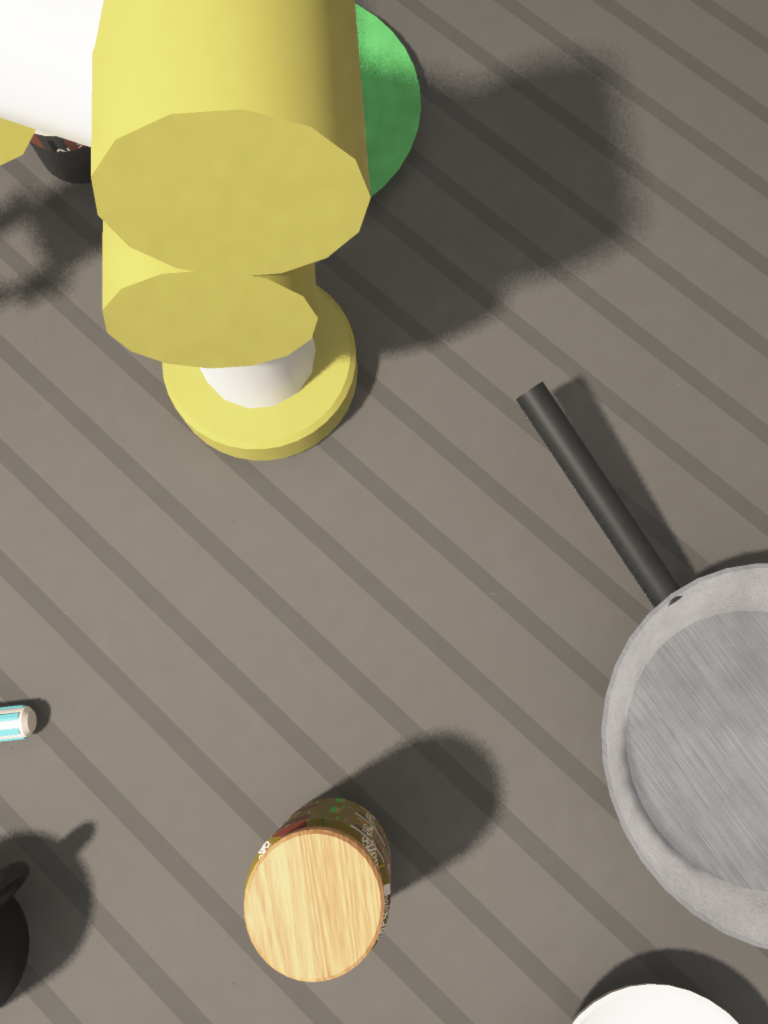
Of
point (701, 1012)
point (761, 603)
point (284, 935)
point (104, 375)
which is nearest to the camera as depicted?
point (284, 935)

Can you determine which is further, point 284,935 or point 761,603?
point 761,603

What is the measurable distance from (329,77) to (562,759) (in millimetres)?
446

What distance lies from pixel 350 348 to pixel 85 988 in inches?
18.41

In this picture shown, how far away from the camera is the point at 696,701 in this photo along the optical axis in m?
0.568

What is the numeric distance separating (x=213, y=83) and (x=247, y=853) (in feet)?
1.529

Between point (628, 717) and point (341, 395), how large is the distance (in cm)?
30.4

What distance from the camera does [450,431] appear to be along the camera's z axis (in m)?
0.620

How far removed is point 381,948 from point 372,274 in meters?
0.490

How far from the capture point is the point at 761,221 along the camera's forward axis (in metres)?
0.660

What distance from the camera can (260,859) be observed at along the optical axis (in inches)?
16.75

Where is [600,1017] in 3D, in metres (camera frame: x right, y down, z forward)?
(0.137, 0.319, 0.515)

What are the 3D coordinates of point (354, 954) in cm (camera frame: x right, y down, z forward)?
(-1.5, 22.4, 41.3)

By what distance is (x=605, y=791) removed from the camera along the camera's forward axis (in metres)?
0.558

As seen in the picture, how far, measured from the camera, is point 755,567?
54.9 centimetres

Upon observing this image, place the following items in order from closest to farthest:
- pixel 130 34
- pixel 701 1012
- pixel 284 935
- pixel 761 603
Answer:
pixel 130 34
pixel 284 935
pixel 701 1012
pixel 761 603

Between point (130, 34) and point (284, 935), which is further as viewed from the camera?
point (284, 935)

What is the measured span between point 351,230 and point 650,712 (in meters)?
0.392

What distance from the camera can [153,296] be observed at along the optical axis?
1.285ft

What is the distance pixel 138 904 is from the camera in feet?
1.785

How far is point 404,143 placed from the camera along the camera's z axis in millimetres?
662

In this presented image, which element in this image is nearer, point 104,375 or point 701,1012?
point 701,1012

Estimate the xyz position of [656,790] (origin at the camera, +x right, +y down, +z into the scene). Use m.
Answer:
(0.185, 0.189, 0.554)
